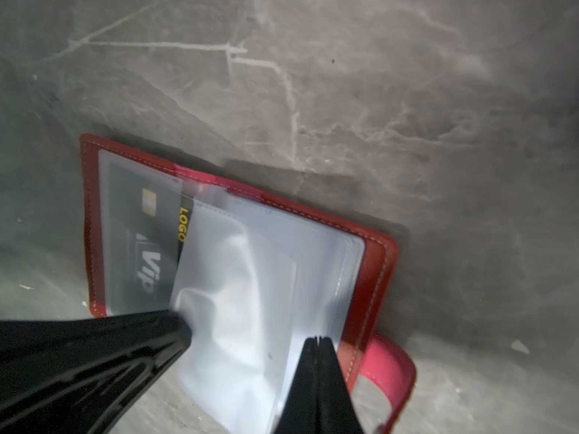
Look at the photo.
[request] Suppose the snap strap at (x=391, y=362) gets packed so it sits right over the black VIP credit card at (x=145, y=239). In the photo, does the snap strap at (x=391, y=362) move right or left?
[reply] left
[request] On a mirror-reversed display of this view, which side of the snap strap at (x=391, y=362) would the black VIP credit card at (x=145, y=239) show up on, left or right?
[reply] right
